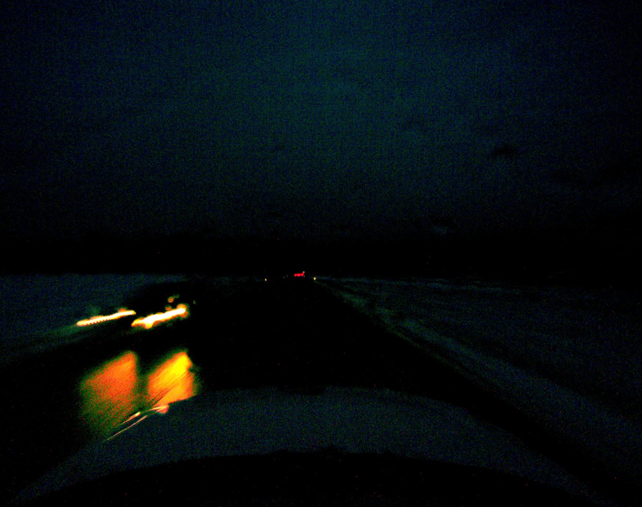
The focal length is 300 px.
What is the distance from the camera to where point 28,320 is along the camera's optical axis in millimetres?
9655

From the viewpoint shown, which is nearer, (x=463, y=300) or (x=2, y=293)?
(x=2, y=293)

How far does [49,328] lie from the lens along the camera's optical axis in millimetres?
9422

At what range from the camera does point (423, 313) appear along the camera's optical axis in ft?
50.1

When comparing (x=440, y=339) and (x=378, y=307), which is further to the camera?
(x=378, y=307)

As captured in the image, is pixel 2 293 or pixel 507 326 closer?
pixel 507 326

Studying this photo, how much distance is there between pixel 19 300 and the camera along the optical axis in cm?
1490

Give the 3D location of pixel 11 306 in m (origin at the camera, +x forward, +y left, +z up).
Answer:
(11.82, 13.49, -2.28)

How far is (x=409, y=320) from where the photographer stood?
11224 millimetres

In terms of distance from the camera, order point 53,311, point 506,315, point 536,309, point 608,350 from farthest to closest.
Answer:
1. point 536,309
2. point 506,315
3. point 53,311
4. point 608,350

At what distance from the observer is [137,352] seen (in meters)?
7.25

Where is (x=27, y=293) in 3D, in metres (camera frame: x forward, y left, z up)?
(18.80, 20.17, -2.70)

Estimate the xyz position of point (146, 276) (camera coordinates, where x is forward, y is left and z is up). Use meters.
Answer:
(7.63, 4.69, -0.60)

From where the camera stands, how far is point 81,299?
14877mm

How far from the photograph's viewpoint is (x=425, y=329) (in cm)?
918

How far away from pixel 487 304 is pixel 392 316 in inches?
651

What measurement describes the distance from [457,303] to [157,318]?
73.3ft

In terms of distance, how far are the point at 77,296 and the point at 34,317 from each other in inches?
310

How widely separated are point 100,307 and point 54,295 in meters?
8.00

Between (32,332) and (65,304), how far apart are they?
5.34 meters

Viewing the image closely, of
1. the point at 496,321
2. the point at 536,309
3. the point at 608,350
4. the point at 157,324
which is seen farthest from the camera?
the point at 536,309

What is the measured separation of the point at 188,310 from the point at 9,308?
9.83 metres

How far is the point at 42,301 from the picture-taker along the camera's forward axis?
13941 mm
